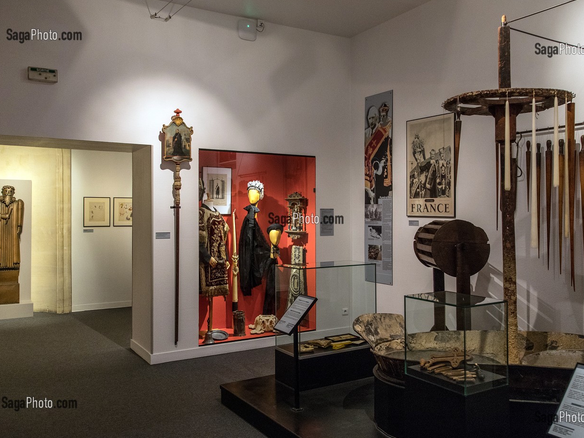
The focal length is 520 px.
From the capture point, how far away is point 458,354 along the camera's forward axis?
267 cm

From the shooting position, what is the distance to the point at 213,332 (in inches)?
238

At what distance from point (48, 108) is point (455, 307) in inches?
169

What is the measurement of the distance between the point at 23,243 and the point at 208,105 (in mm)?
4391

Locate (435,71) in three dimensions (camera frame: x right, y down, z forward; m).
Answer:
(1.57, -1.62, 5.69)

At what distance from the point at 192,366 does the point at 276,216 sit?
205cm

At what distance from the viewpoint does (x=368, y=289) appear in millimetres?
4378

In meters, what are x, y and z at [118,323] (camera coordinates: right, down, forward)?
(-2.53, 1.53, 7.70)

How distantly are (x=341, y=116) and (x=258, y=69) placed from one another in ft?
4.34

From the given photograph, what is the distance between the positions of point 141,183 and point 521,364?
4326mm

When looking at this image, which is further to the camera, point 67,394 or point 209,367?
point 209,367

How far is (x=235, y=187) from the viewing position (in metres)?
6.20

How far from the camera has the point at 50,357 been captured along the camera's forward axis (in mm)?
5827

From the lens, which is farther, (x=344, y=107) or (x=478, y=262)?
(x=344, y=107)

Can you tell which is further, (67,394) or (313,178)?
(313,178)

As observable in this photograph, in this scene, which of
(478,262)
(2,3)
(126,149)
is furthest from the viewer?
(126,149)

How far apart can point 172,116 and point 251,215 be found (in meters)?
1.47

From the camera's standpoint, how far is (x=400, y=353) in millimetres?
3547

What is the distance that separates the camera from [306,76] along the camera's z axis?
667 centimetres

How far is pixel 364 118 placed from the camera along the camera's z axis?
6.75m

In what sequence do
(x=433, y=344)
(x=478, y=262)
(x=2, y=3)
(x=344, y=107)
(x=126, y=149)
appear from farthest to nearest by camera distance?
(x=344, y=107)
(x=126, y=149)
(x=2, y=3)
(x=478, y=262)
(x=433, y=344)

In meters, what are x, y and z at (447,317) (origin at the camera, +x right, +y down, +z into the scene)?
(0.80, 0.51, 2.68)

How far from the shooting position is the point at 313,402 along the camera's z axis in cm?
396
